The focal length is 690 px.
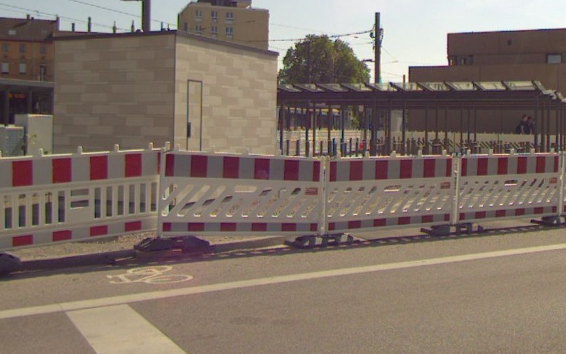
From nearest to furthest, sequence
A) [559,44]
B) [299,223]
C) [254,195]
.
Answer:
1. [299,223]
2. [254,195]
3. [559,44]

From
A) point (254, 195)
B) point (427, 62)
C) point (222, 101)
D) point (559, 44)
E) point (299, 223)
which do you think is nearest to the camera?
point (299, 223)

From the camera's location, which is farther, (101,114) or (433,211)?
(101,114)

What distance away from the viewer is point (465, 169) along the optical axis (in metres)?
9.90

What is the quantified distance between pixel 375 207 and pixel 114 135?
15.2 feet

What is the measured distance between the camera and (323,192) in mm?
15059

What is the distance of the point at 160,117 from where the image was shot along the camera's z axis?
37.6ft

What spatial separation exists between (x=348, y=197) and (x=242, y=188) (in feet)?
7.40

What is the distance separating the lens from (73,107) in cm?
1232

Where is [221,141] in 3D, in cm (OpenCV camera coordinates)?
(-115, -66, 1301)

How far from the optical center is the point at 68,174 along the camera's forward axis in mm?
7484

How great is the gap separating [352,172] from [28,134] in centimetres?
820

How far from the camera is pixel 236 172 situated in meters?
8.34

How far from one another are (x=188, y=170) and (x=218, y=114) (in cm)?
480

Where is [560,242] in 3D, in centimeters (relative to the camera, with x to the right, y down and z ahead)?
(337, 76, 838)

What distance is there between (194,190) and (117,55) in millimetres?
2630

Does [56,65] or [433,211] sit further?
[56,65]

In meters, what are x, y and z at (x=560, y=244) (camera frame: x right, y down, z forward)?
(3.31, 0.76, 8.20)

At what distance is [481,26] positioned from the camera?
4549 cm

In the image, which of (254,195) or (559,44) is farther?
(559,44)

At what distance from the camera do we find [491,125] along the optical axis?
36.9 meters

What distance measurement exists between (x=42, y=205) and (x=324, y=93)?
1131 centimetres

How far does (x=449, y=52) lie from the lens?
46745 millimetres
